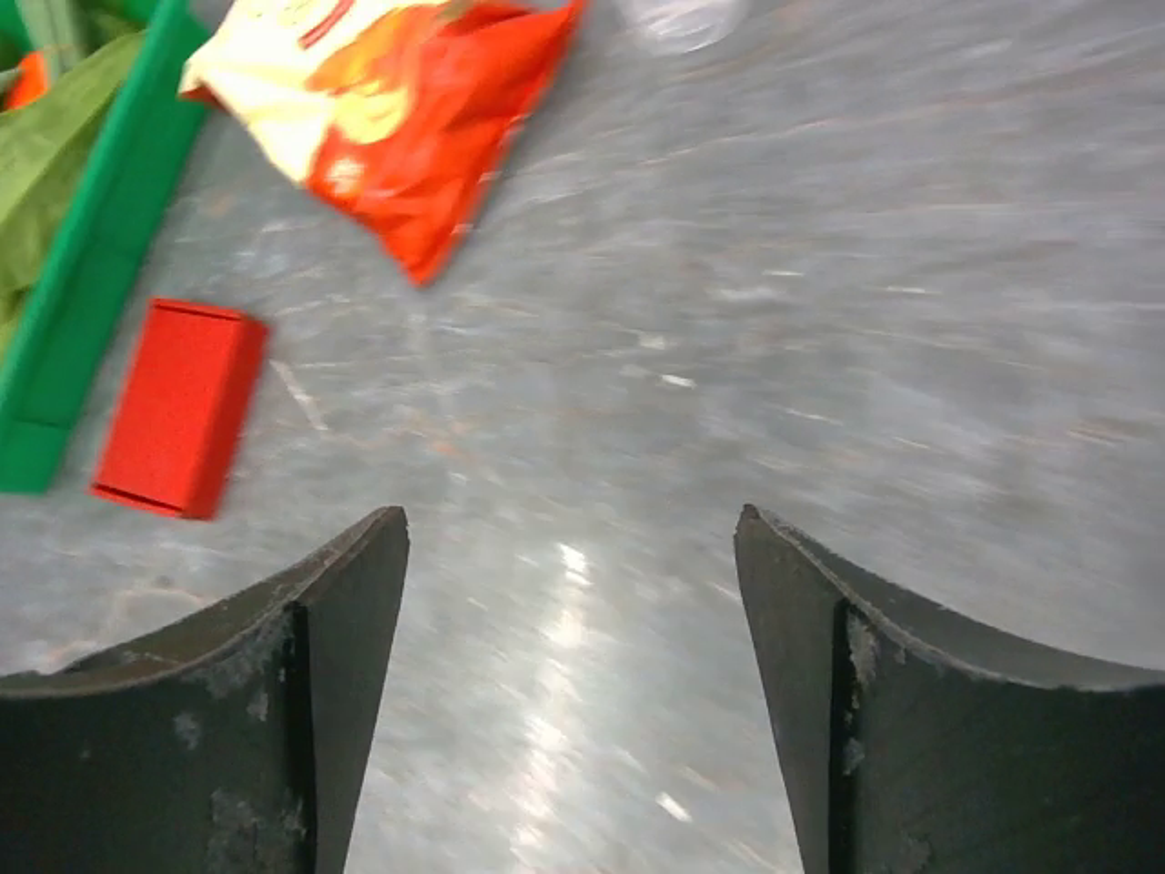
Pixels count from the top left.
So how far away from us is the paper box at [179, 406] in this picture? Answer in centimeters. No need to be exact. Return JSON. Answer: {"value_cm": 43}
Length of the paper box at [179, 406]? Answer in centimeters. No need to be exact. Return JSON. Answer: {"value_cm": 13}
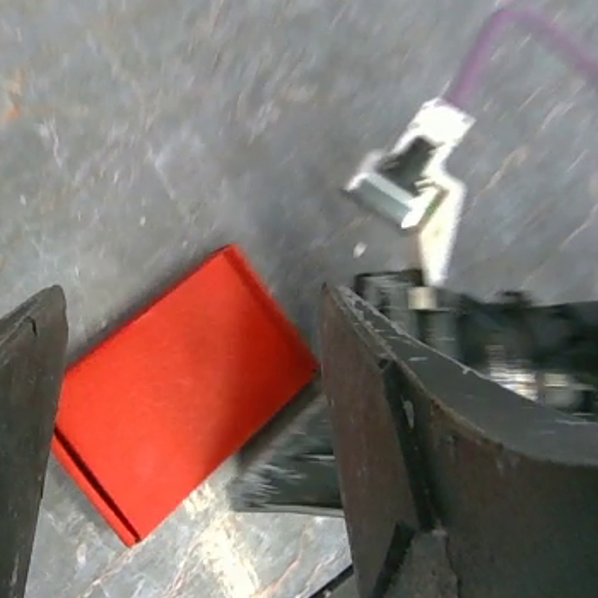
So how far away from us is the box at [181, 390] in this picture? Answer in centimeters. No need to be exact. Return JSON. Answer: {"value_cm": 33}
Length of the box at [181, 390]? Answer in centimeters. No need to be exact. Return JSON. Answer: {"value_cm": 13}
